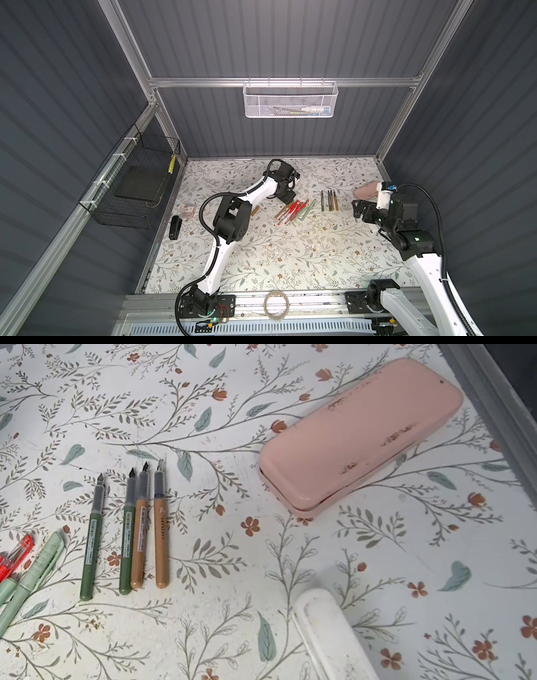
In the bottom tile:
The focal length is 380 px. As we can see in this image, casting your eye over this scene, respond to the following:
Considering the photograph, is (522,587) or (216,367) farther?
(216,367)

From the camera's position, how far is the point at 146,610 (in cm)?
31.5

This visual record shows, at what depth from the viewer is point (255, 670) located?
11.91 inches

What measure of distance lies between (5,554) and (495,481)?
1.450ft

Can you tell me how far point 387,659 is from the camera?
0.313 m

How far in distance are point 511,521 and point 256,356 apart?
0.267 meters

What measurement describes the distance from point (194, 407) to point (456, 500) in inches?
9.69

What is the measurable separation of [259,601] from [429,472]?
0.177m

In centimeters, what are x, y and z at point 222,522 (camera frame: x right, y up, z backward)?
(-4.4, -0.8, -35.3)

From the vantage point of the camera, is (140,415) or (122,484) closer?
(122,484)

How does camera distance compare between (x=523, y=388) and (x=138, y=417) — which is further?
(x=523, y=388)

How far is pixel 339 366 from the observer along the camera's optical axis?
0.432 meters

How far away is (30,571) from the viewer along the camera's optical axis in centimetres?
31.0

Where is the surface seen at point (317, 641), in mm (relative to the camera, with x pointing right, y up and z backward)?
(28, -81, -277)

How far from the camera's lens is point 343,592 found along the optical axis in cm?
33.1

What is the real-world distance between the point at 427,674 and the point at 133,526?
9.76 inches

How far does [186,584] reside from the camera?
32.7cm

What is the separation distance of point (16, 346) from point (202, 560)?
0.406m

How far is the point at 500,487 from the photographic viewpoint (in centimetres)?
37.3

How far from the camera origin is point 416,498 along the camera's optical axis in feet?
1.206

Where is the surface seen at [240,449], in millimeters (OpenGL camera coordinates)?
(-30, 59, -388)

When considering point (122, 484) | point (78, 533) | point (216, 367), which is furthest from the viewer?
point (216, 367)

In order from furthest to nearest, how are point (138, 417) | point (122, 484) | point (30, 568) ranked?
1. point (138, 417)
2. point (122, 484)
3. point (30, 568)
